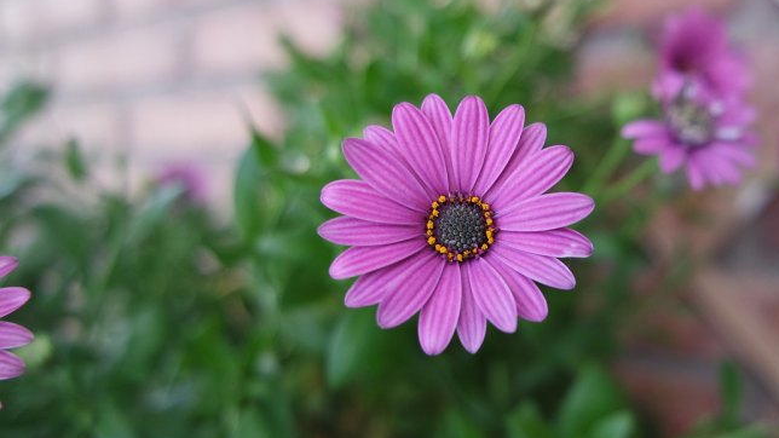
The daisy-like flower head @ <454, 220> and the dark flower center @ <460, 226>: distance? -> 2 mm
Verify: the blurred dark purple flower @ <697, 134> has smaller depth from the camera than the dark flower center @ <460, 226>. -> no
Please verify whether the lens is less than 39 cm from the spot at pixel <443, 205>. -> yes
